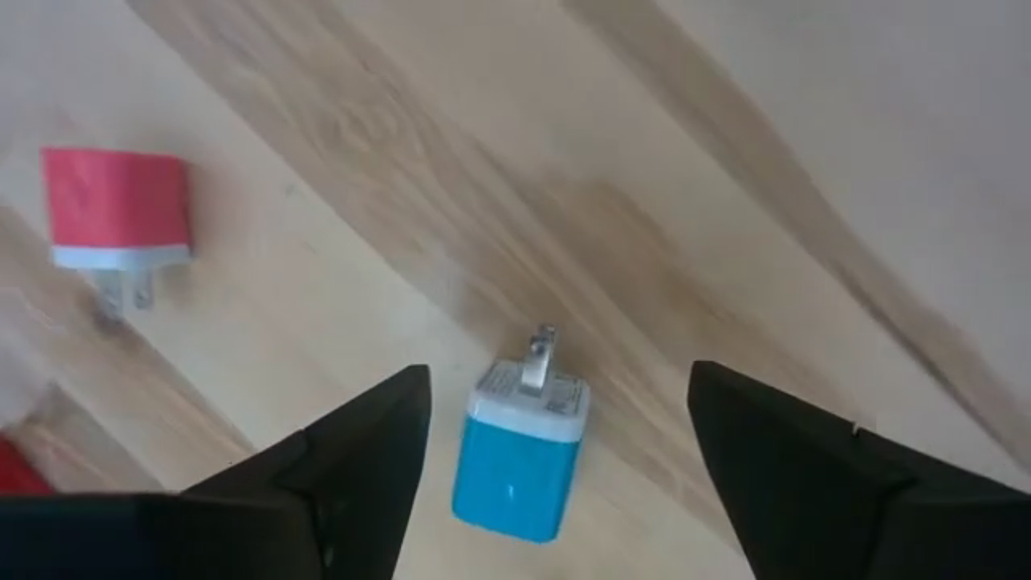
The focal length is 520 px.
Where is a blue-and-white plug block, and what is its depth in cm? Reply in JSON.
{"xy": [519, 451], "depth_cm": 15.2}
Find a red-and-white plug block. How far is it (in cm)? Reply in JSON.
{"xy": [118, 210], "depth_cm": 15.8}
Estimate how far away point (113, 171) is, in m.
0.16
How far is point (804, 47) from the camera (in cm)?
14.9
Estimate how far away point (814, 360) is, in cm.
16.6
